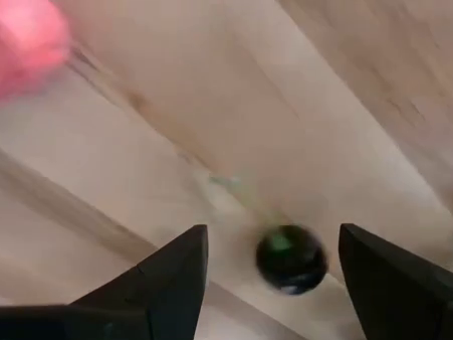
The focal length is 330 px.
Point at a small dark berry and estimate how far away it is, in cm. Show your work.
Pixel: (291, 258)
Edge pixels: (265, 233), (317, 285)
Size in pixels = sqrt((317 - 265)^2 + (285 - 233)^2) = 74 px
Actual size ≈ 2.7 cm
Distance = focal length * actual size / size in pixels = 330 * 2.7 / 74 = 12.0 cm
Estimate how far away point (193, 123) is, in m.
0.103
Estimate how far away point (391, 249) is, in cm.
8.4
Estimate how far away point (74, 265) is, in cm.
12.7
